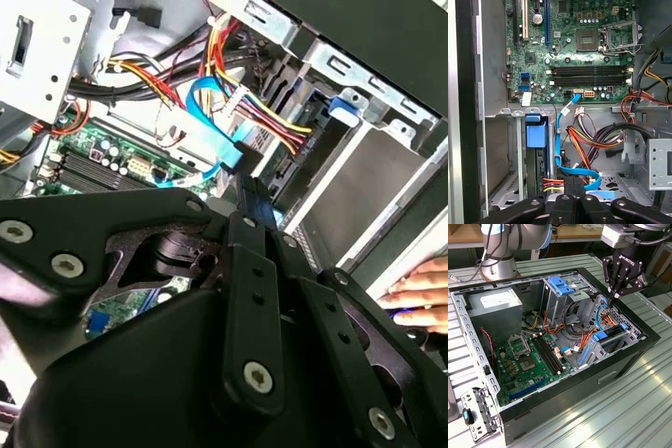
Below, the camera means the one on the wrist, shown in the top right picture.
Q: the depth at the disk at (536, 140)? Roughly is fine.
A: 22 cm.
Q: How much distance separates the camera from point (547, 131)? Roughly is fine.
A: 23 cm.
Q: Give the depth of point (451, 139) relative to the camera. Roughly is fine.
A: 39 cm.
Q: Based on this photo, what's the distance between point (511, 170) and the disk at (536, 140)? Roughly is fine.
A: 19 cm.
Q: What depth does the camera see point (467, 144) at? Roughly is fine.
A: 21 cm.
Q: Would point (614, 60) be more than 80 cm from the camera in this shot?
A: No.
